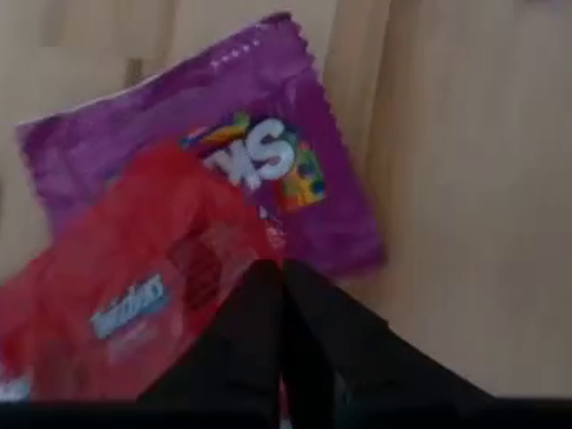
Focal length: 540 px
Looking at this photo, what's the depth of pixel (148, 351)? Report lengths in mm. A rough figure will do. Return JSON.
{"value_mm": 126}
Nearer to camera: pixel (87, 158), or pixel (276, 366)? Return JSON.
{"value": "pixel (276, 366)"}
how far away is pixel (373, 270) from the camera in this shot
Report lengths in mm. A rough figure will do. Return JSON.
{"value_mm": 146}
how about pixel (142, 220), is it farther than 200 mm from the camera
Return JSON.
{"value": false}
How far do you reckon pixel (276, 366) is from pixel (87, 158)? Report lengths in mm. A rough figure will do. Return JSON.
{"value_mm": 99}
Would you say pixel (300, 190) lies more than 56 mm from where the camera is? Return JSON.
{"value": true}
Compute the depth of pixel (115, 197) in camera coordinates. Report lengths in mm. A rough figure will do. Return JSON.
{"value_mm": 132}
